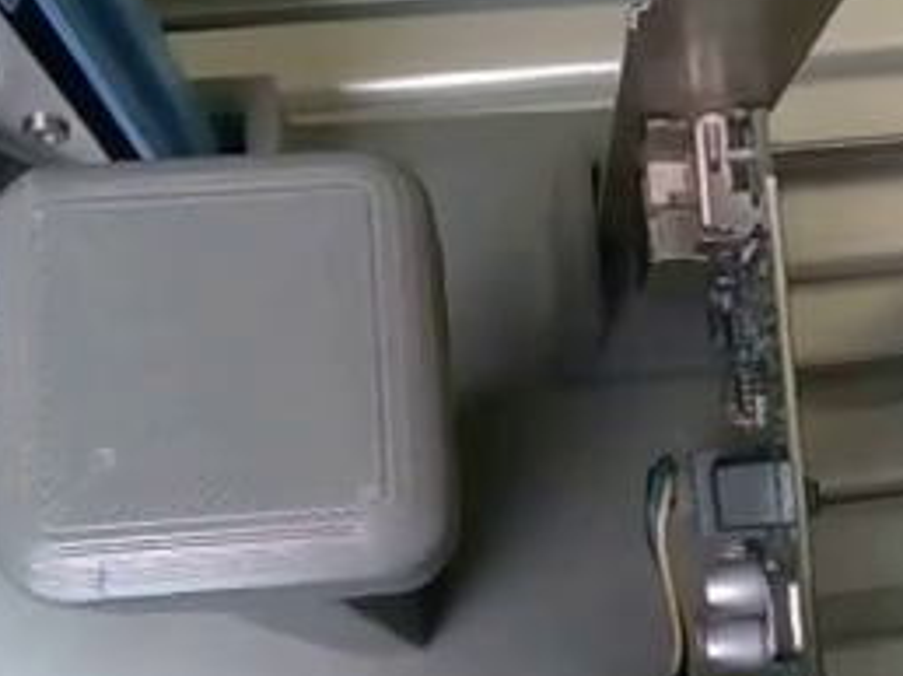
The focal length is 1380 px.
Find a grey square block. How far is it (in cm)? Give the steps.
Pixel: (215, 411)
Edge pixels: (218, 164), (224, 591)
Apparent size = √((224 - 218)² + (591 - 164)²) = 427 px
Real size ≈ 2.7 cm
Depth = focal length · real size / apparent size = 1380 · 2.7 / 427 = 8.7 cm
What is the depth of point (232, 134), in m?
0.20
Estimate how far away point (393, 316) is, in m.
0.09
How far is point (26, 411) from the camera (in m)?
0.08
